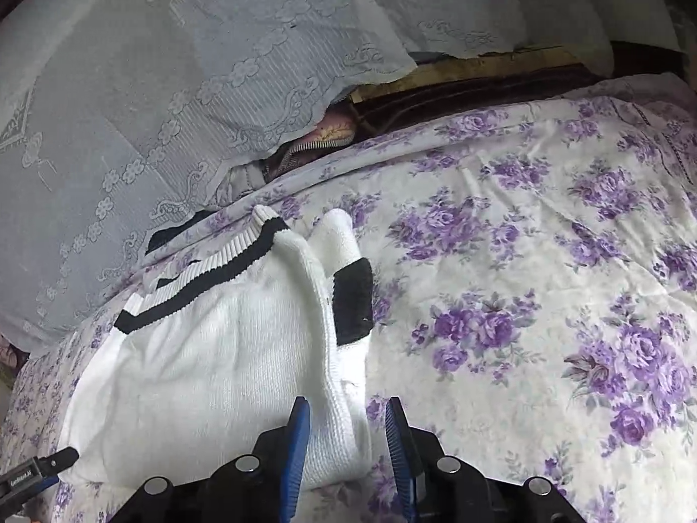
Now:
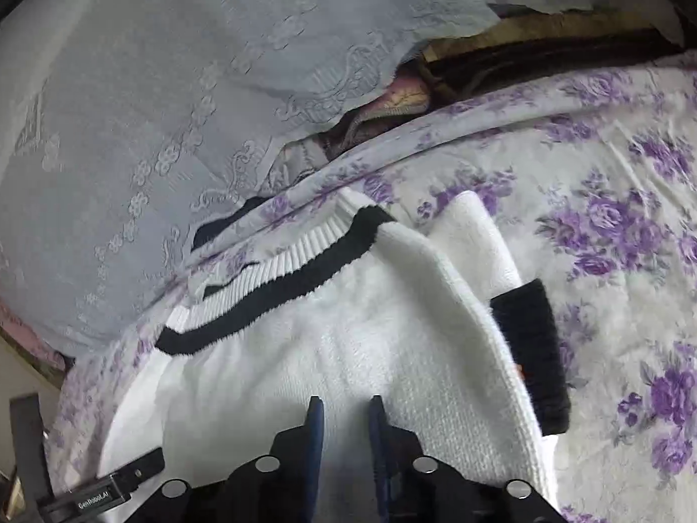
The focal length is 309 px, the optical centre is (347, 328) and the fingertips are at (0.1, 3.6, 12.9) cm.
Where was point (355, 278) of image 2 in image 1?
[260, 269]
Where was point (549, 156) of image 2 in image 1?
[410, 182]
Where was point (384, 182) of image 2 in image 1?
[295, 203]
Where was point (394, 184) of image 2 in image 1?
[300, 205]
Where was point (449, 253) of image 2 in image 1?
[317, 251]
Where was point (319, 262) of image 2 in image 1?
[240, 258]
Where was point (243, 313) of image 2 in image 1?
[184, 297]
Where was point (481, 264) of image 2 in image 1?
[335, 256]
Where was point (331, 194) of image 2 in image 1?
[253, 210]
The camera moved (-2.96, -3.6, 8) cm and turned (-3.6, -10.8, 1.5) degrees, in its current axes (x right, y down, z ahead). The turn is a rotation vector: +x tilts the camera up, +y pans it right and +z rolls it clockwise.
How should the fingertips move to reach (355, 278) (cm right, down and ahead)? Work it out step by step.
Match in image 1: (260, 269)
Lens distortion: too large to triangulate
Estimated depth ≈ 16.7 cm
Right of the camera = (x − centre x) × depth / focal length = (355 − 347) × 16.7 / 309 = 0.4 cm
Down from the camera = (y − centre y) × depth / focal length = (278 − 328) × 16.7 / 309 = -2.7 cm
Offset = (right, down, depth) − fingertips = (0.4, -2.7, 16.7) − (0.1, 3.6, 12.9) = (0.3, -6.3, 3.8) cm
Between the fingers? no
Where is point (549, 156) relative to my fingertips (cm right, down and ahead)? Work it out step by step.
Match in image 1: (410, 182)
Lens distortion: too large to triangulate
Estimated depth ≈ 13.8 cm
Right of the camera ≈ 12.4 cm
Down from the camera ≈ -10.6 cm
Offset = (right, down, depth) − fingertips = (12.4, -10.6, 13.8) − (0.1, 3.6, 12.9) = (12.3, -14.2, 0.9) cm
Between the fingers? no
